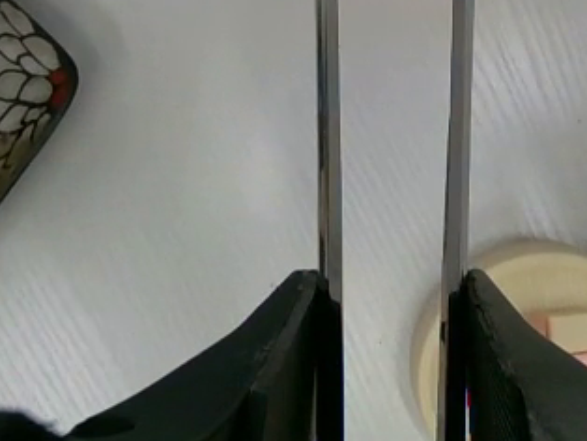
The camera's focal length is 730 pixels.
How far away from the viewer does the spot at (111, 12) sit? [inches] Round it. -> 12
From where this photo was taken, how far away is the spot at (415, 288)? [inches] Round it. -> 13
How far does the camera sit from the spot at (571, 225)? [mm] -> 325
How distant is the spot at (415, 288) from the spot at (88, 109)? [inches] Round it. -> 6
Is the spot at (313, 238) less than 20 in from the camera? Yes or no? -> Yes.
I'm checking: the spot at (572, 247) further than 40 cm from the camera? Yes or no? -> No.
